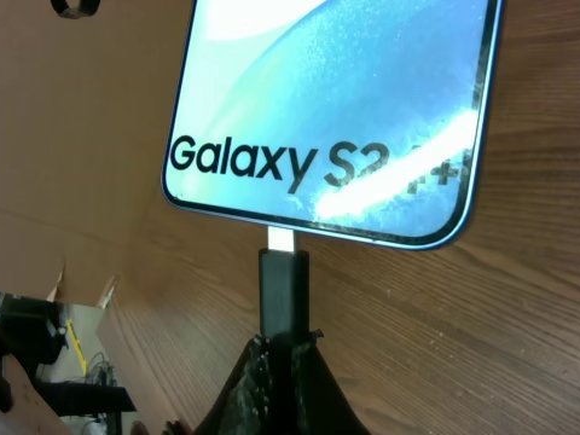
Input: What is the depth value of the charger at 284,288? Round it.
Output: Seen from the camera, the charger at 284,288 lies at a depth of 9 centimeters.
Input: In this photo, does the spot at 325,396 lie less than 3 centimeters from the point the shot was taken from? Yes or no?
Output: no
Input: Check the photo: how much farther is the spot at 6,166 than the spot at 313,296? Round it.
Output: The front-to-back separation from the spot at 313,296 back to the spot at 6,166 is 24 centimeters.
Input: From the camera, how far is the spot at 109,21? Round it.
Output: The distance from the camera to the spot at 109,21 is 75 centimeters.
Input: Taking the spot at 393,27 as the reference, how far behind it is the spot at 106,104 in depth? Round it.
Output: The spot at 106,104 sits deeper in the scene than the spot at 393,27, by 71 centimeters.
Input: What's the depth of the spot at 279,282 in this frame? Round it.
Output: Measured from the camera, the spot at 279,282 is 9 centimeters away.
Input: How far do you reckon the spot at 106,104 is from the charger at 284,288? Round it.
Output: The vector from the spot at 106,104 to the charger at 284,288 has a length of 83 centimeters.
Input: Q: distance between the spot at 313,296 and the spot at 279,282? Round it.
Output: A straight line from the spot at 313,296 to the spot at 279,282 would be 39 centimeters long.
